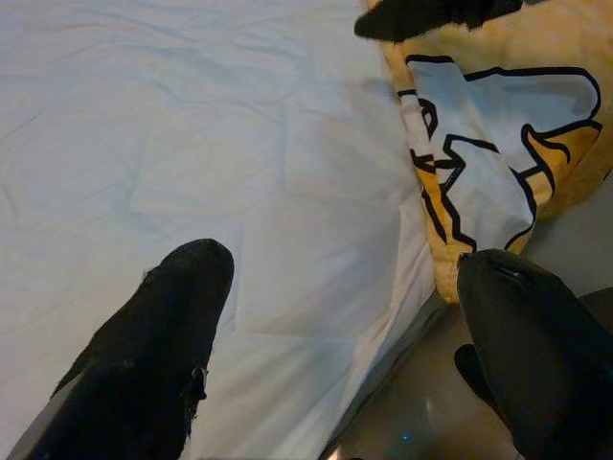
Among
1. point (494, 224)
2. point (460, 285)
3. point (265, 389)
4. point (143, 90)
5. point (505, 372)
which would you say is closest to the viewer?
point (505, 372)

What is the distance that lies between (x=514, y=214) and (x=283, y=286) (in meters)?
0.199

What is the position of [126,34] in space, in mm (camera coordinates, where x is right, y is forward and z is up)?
(-199, 415, 211)

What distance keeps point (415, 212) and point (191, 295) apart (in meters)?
0.255

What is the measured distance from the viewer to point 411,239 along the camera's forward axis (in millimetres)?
303

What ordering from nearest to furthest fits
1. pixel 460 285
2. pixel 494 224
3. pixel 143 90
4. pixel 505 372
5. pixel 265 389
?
pixel 505 372, pixel 460 285, pixel 265 389, pixel 494 224, pixel 143 90

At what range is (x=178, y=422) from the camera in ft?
0.222

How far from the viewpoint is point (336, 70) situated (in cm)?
35.6

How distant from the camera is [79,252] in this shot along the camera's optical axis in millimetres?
294

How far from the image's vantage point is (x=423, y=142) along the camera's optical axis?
313mm

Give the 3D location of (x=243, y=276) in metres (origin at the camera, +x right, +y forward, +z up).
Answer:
(-0.049, 0.280, -0.033)

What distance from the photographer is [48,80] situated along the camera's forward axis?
0.391 meters

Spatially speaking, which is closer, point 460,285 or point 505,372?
point 505,372

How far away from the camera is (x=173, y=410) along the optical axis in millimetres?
66

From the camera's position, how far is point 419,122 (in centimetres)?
31.7

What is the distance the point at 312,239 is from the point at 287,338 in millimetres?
74

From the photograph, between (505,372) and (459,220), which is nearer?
(505,372)

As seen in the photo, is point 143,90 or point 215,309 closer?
point 215,309

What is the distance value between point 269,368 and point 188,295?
21.0 cm

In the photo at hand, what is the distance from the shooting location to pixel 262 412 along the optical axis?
0.871 ft

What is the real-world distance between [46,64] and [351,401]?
0.443 metres

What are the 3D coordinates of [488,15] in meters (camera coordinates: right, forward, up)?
(0.109, 0.240, 0.133)

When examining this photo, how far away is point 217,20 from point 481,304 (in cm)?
42.6
